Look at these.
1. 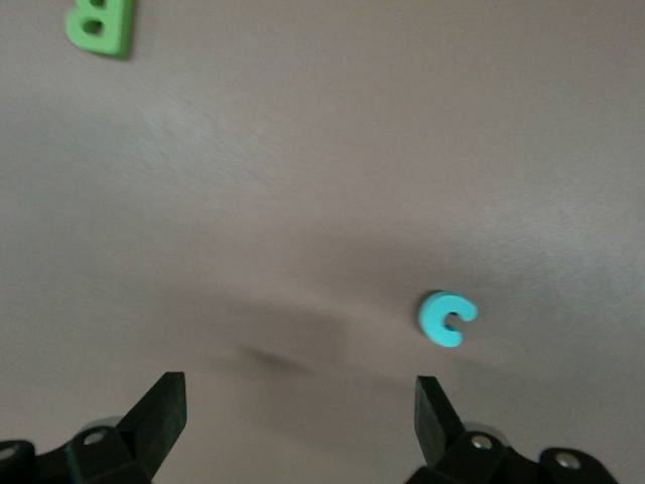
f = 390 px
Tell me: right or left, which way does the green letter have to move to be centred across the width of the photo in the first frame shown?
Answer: Right.
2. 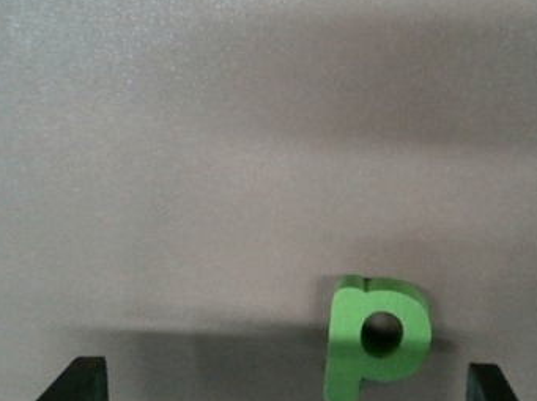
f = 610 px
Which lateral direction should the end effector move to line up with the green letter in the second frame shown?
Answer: Right.
